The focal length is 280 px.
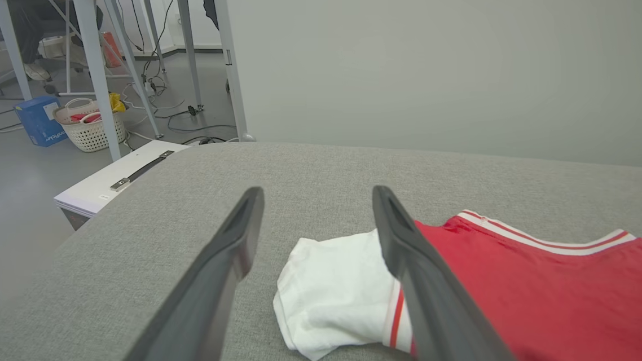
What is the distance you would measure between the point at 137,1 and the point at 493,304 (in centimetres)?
302.3

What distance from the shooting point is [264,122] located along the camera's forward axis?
70.1 cm

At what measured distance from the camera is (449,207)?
0.302 metres

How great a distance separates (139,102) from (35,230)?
1099mm

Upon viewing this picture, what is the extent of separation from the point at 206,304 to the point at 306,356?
14.8cm

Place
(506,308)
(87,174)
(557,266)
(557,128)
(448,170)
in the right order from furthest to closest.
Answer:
(87,174) > (557,128) > (448,170) > (557,266) > (506,308)

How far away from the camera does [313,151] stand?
420 mm

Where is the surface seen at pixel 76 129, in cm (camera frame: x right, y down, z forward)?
(-103.3, -21.6, 107.8)

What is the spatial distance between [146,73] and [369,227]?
257.2 centimetres

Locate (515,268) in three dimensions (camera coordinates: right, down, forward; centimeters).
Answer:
(16.2, 7.3, 23.4)

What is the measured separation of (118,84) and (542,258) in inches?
101.71

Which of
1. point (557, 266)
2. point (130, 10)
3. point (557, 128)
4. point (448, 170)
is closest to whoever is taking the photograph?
point (557, 266)

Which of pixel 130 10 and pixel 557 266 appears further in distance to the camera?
pixel 130 10

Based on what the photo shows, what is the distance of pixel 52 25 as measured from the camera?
164.3 centimetres

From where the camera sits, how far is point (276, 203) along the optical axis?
1.013 feet

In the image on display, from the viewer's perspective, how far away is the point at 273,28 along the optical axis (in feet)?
1.851

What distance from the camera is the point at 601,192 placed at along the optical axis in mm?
335

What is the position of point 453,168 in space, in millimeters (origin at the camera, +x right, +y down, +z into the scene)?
(178, -17, 376)

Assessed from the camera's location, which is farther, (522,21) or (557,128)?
(557,128)

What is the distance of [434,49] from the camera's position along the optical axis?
53.7 cm

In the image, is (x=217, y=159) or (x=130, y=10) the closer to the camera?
(x=217, y=159)

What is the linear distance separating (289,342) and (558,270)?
0.228m

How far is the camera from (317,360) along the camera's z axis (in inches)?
7.19
